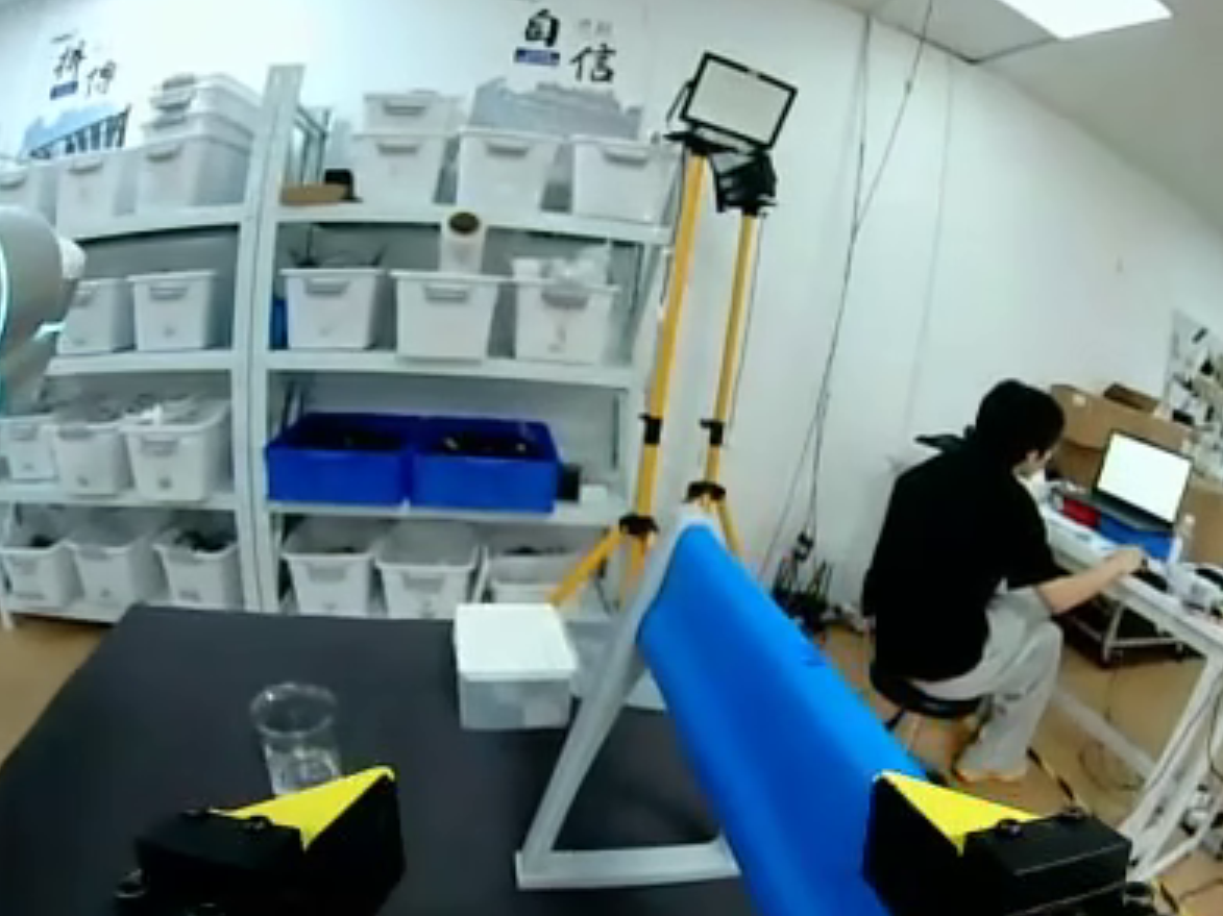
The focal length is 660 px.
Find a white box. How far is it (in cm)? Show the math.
Pixel: (511, 648)
Opposite edges: (458, 669), (573, 669)
Size in pixels = 573 − 458 = 115 px
Real size ≈ 10.1 cm
Distance = focal length × real size / size in pixels = 660 × 10.1 / 115 = 58.0 cm
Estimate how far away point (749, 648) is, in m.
0.236
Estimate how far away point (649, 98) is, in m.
1.978
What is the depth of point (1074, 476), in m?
2.541
